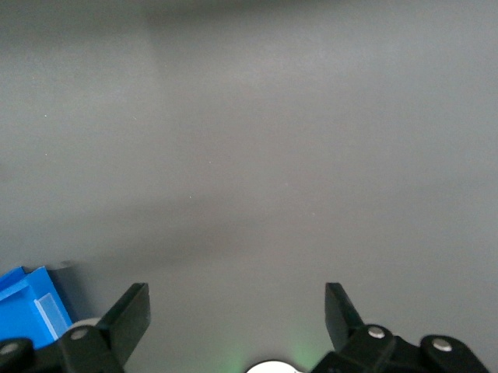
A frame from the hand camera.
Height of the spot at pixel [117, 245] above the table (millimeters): 0
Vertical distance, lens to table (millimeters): 569
